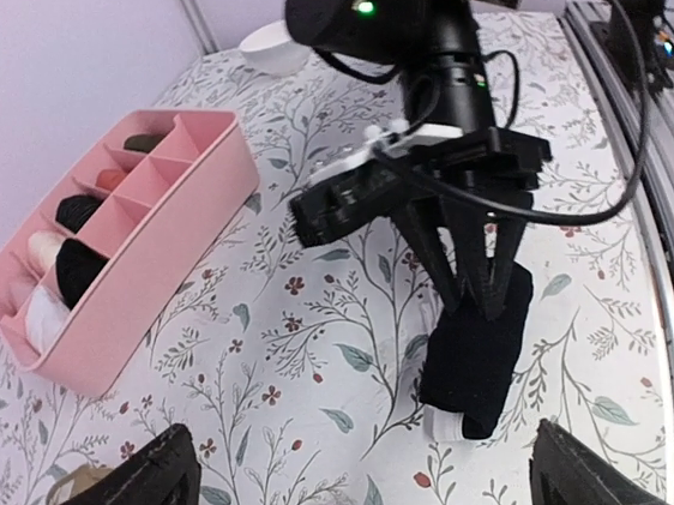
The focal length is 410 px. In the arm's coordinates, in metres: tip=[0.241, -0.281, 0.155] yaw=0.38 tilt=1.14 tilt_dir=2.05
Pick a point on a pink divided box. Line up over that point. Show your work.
Pink divided box: at (184, 190)
Where the gripper would land: (425, 492)
Error right in the picture ≈ -0.177 m
Error up in the picture ≈ 0.225 m
Picture right, in the arm's axes = (cos(yaw), sin(yaw)) = (cos(0.38), sin(0.38)) = (0.929, 0.371)
Picture up, in the arm's axes = (-sin(yaw), cos(yaw)) = (-0.371, 0.929)
Move = error right × picture right + error up × picture up = -0.177 × (0.929, 0.371) + 0.225 × (-0.371, 0.929) = (-0.248, 0.143) m
Target = tip + move = (0.241, -0.281) + (-0.248, 0.143) = (-0.007, -0.138) m
Distance to move = √((-0.248)² + 0.143²) = 0.286 m
Already lined up (within 0.02 m)? 0.286 ≥ 0.02, so no
